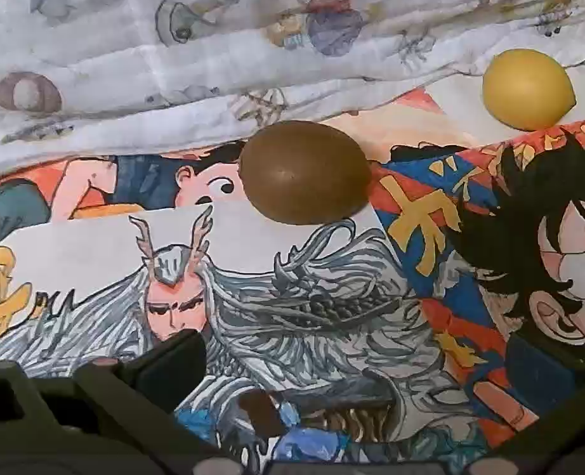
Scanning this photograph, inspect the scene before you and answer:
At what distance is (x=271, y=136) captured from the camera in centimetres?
22.3

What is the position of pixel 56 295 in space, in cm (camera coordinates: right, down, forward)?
(-11.8, 2.9, 21.3)

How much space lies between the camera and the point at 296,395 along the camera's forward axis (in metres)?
0.190

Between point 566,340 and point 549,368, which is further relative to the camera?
point 566,340

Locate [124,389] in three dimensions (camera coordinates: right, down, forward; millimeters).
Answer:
(-36, 32, 91)

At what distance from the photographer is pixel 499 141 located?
0.280 meters

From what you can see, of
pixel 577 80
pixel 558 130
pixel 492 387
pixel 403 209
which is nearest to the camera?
pixel 492 387

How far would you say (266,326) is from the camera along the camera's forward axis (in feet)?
0.692

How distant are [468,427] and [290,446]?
2.91 inches

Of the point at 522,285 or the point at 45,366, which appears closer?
the point at 45,366

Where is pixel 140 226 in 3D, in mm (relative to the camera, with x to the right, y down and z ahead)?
(-81, -5, 240)

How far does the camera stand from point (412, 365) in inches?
7.63

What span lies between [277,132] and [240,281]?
0.242 feet

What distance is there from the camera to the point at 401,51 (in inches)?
11.58

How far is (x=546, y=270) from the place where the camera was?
0.717ft

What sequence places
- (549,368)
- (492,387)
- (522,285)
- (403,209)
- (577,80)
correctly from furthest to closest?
(577,80)
(403,209)
(522,285)
(492,387)
(549,368)

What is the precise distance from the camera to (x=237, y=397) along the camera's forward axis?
19.1 centimetres

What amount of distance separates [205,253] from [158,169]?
0.062 meters

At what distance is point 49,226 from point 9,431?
0.189 meters

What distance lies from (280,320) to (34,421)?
0.147 meters

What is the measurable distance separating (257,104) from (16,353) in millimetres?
191

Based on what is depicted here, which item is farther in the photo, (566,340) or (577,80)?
(577,80)

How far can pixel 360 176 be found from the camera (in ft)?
0.755
